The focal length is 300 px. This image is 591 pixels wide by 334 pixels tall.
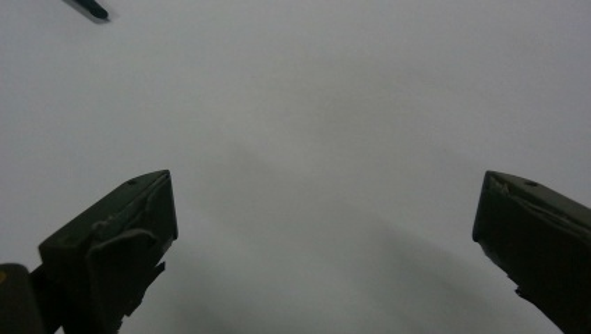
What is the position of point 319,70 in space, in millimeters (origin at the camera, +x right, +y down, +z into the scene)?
(15, -56, 177)

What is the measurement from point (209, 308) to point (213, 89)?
121 mm

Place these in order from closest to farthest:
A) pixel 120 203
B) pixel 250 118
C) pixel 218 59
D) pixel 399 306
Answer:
pixel 120 203 → pixel 399 306 → pixel 250 118 → pixel 218 59

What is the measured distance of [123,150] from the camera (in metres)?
0.177

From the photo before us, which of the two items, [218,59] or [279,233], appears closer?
[279,233]

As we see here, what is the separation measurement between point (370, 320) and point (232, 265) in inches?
2.59

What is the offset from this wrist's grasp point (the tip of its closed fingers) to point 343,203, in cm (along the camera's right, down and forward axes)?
(1.4, 1.1, 3.3)

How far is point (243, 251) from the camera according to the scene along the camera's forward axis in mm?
144

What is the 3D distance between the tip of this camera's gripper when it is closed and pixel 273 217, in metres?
0.044

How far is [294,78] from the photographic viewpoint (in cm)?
17.8

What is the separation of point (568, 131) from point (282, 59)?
0.151 metres

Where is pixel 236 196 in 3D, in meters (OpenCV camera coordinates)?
(-0.030, 0.016, 0.155)

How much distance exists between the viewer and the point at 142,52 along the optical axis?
20.7cm

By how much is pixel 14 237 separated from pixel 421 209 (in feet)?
0.707

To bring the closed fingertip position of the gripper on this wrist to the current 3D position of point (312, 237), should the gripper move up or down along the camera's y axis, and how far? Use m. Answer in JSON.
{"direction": "down", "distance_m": 0.027}

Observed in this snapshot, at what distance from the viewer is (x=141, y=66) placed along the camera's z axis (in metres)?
0.201

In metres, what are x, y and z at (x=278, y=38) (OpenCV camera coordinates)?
(-0.011, -0.082, 0.192)

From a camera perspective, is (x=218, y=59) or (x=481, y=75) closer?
(x=481, y=75)

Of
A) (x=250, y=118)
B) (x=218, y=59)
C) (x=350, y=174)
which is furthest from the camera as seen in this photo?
(x=218, y=59)

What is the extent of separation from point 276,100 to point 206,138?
4.5 cm

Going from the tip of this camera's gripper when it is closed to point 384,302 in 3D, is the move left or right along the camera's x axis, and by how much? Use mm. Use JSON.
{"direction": "right", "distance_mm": 29}

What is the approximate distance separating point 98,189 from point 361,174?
14.5 centimetres

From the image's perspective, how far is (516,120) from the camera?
0.147m

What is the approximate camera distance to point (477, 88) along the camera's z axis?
0.157m

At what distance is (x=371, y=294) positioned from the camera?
12.9 cm

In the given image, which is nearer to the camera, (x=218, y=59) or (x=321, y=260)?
(x=321, y=260)

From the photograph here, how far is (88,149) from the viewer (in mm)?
182
